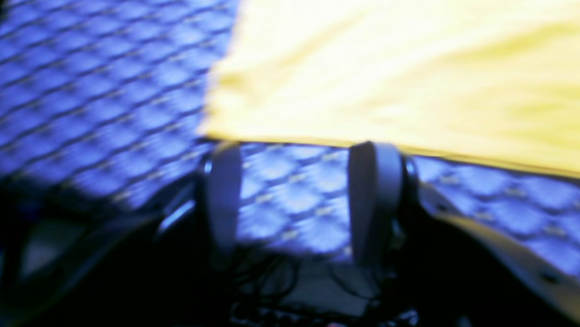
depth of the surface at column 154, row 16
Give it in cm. I'd estimate 27 cm.
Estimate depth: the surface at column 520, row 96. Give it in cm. Somewhere near 21 cm.
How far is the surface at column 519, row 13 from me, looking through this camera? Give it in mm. Close to 233 mm.
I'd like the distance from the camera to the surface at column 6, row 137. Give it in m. It's roughly 0.24 m from the lens.
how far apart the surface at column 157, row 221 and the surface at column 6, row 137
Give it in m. Just about 0.25 m.
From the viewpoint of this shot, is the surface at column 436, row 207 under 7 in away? Yes
